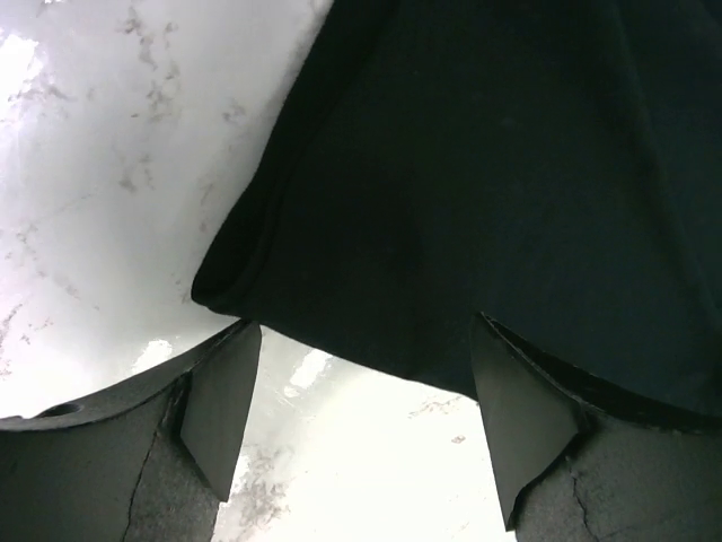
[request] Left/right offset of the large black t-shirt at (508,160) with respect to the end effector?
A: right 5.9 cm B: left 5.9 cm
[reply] A
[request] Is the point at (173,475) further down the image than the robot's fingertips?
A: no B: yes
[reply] B
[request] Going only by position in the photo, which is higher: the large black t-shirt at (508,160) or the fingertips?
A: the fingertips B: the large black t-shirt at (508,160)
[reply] B
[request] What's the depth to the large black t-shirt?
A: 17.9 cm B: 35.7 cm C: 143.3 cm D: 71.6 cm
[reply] A
